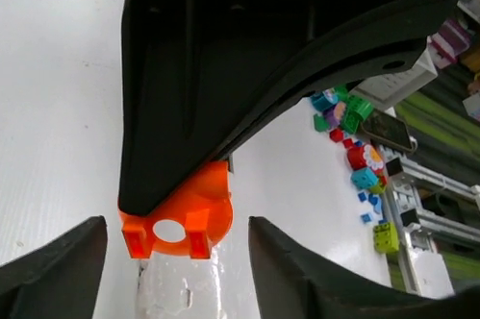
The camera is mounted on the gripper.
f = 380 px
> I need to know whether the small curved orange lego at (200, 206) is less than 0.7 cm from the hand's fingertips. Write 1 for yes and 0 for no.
0
